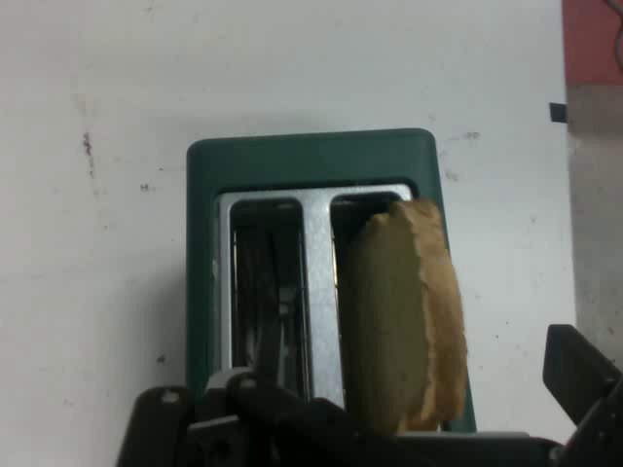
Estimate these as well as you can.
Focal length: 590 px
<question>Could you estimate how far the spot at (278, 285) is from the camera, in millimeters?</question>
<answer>354 millimeters</answer>
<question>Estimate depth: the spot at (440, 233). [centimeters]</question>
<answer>22.8 centimeters</answer>
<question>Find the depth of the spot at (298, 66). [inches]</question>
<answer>19.4 inches</answer>
